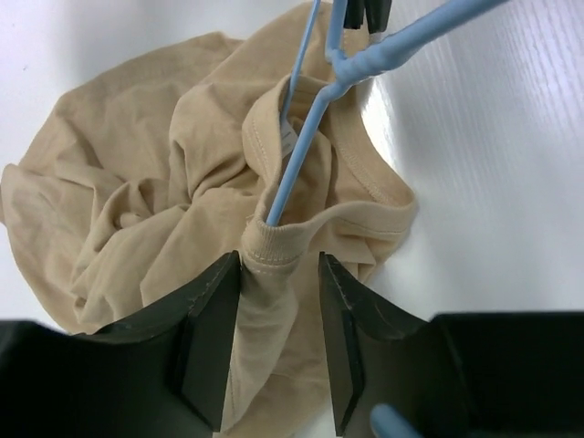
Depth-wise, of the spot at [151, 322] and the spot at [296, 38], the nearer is the spot at [151, 322].
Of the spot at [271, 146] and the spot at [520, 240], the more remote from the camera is the spot at [520, 240].
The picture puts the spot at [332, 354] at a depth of 10.0 centimeters.
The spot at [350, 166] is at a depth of 24.4 centimeters.
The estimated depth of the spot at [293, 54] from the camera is 25.1 centimeters.
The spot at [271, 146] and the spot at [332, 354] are 10.7 centimeters apart.
